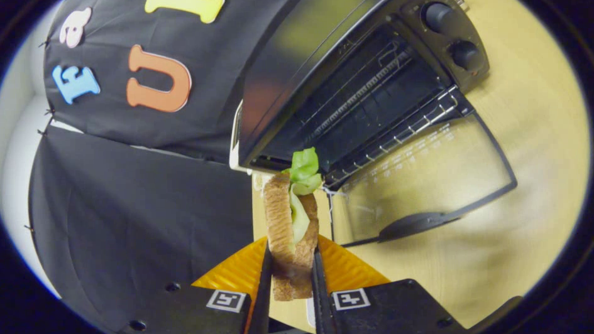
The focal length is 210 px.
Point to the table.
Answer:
(539, 135)

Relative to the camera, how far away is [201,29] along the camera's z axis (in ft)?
1.343

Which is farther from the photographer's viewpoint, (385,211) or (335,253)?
(385,211)

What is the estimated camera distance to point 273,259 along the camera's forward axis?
0.110 m

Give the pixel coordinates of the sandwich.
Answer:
[291,230]

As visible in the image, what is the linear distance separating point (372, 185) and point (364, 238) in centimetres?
9.0

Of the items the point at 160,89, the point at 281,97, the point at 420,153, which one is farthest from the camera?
the point at 160,89

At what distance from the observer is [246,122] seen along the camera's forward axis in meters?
0.256

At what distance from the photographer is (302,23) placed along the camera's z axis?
180mm

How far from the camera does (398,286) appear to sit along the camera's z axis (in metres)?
0.063

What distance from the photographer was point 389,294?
0.060m

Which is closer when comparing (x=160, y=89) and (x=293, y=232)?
(x=293, y=232)

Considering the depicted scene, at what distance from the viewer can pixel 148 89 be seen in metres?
0.562

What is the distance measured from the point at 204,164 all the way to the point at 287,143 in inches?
28.14

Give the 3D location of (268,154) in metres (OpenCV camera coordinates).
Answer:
(-0.036, -0.019, 0.258)

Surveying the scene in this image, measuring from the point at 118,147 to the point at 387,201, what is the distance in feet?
3.591

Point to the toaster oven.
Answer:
[363,66]

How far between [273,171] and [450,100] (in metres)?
0.237

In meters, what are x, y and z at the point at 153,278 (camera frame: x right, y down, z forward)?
(-0.622, 0.568, 0.599)

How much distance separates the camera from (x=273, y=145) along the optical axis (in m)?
0.271
